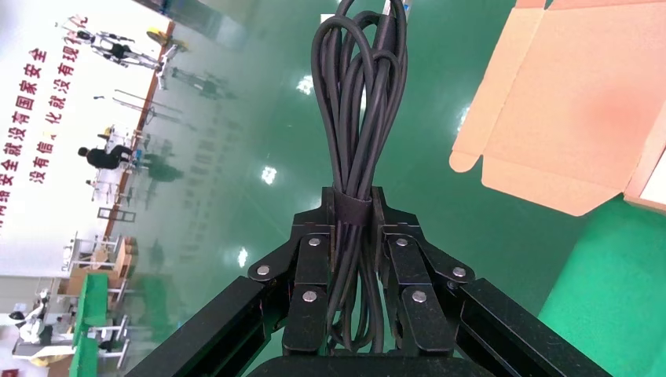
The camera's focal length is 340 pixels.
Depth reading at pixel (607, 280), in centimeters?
42.0 cm.
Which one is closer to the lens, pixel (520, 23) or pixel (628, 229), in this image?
Pixel (628, 229).
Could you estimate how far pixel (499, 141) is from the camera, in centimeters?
53.0 cm.
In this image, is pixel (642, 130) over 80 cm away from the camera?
No.
